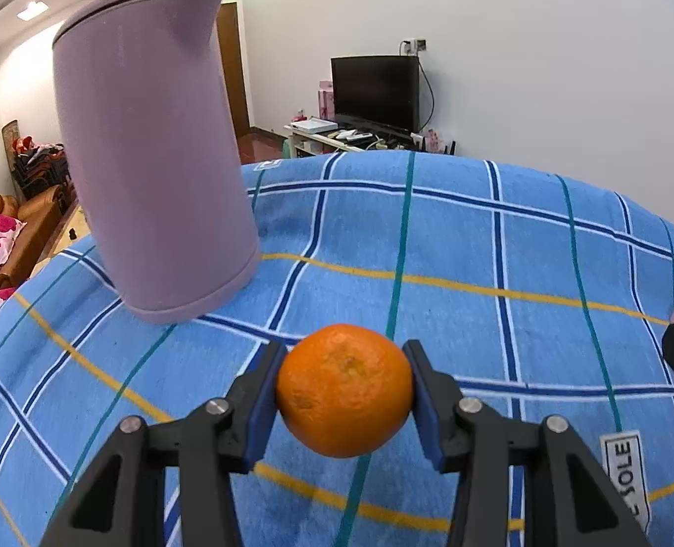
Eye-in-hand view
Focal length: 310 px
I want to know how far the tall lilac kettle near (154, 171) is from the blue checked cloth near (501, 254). 25.2 centimetres.
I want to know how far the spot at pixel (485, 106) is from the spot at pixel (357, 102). 87.0 centimetres.
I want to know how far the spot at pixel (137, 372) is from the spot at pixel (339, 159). 25.2 centimetres.
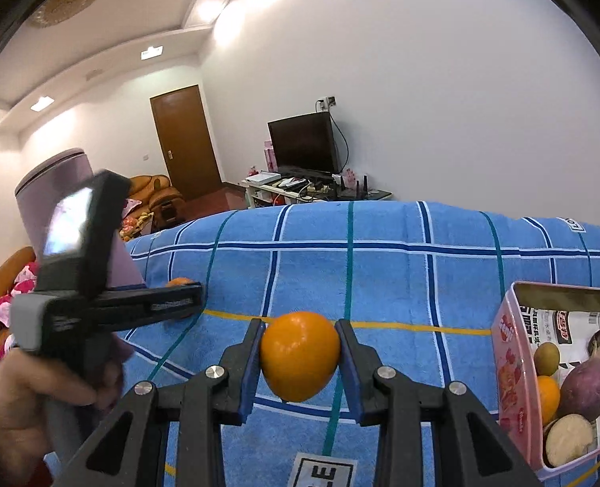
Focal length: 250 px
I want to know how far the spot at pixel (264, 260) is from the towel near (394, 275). 13.3 centimetres.
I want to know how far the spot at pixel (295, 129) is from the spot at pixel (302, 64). 57.1 centimetres.
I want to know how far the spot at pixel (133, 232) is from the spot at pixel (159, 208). 124.2 centimetres.
